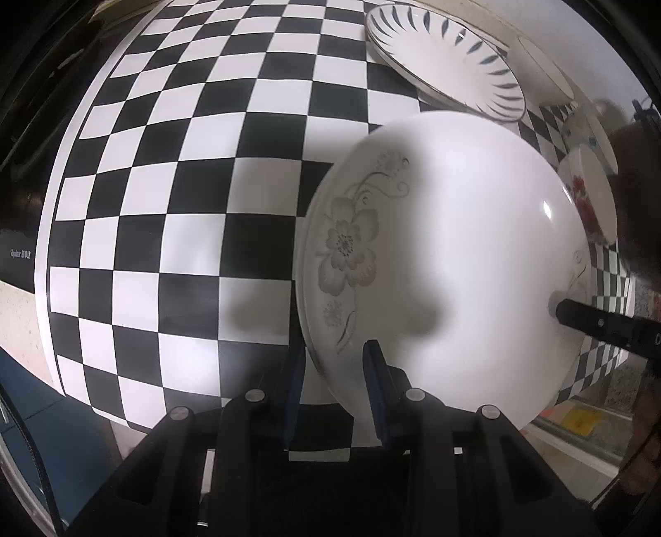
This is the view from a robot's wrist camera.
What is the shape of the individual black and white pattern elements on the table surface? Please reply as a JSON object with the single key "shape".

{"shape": "square"}

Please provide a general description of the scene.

A dark two-jawed gripper extends from the bottom of the view over a tabletop with a black and white checkered covering. A large white plate with a grey floral design lies near the jaws, and a smaller patterned plate and several bowls or cups are placed toward the upper right. Another dark implement reaches in from the right side.

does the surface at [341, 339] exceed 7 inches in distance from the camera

no

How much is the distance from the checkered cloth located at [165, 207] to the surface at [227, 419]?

5.4 inches

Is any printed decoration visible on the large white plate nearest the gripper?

Yes, there is.

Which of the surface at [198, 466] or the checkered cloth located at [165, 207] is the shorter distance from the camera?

the surface at [198, 466]

